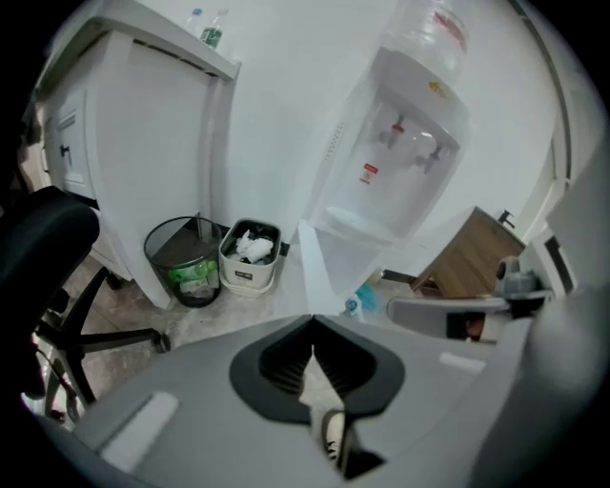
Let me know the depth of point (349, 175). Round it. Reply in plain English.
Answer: 30 cm, roughly.
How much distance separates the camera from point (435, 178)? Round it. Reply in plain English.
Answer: The camera is 27 cm from point (435, 178).
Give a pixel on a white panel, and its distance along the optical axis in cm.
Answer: (319, 273), 24 cm
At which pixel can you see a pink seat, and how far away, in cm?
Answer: I can't answer that: there isn't a pink seat in the photo.
